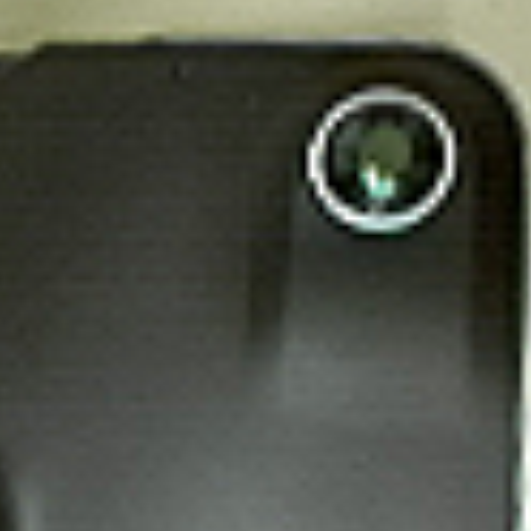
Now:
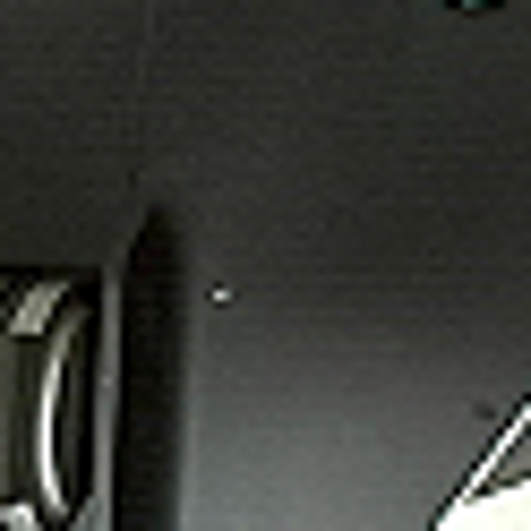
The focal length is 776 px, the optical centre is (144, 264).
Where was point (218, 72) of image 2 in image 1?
[58, 295]
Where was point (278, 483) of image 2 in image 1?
out of view
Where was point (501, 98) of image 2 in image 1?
[410, 352]
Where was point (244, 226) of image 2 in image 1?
[86, 503]
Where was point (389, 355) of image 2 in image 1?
out of view
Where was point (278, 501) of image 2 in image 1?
out of view
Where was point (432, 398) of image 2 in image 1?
out of view
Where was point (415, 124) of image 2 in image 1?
[301, 379]
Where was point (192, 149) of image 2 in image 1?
[25, 396]
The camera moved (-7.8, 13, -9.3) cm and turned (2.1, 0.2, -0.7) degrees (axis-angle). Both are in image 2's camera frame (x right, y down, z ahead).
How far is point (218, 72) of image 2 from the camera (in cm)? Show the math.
Same point in image 1: (58, 295)
Lens distortion: small
Corrected for the turn = (58, 295) rotated by (-2.1, -0.2, 0.7) degrees = (55, 322)
Disparity in y = 322 - 72 = 250 px
Pixels from centre = 322 - 264 = 58 px
Depth = (focal length * move down - pixels from centre * move ahead) / disparity = (776 * 13 - 58 * (-9.3)) / 250 = (10088 - (-539.4)) / 250 = 10627.4 / 250 = 42.5 cm
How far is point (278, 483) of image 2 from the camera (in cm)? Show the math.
Same point in image 1: out of view, so can't triangulate
Depth ~ 37.8 cm
